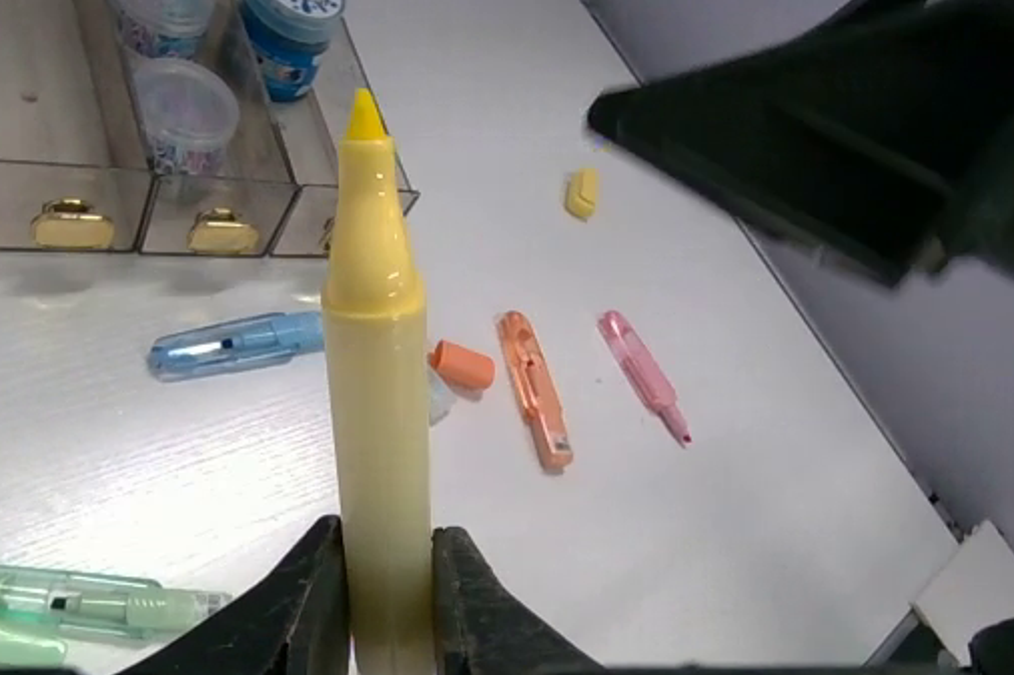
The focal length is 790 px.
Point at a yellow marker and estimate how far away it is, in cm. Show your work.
Pixel: (371, 299)
Edge pixels: (333, 410), (427, 408)
Apparent size = √((427 − 333)² + (410 − 408)²) = 94 px
Real size ≈ 1.3 cm
Depth = focal length × real size / apparent size = 790 × 1.3 / 94 = 10.9 cm
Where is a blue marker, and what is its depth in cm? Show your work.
Pixel: (269, 339)
Edge pixels: (231, 320), (240, 369)
Apparent size = √((240 − 231)² + (369 − 320)²) = 50 px
Real size ≈ 2.9 cm
Depth = focal length × real size / apparent size = 790 × 2.9 / 50 = 45.8 cm
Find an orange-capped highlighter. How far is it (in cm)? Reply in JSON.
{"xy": [536, 395], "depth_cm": 52.5}
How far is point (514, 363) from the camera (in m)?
0.54
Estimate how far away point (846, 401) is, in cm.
72.4
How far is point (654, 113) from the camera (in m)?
0.20
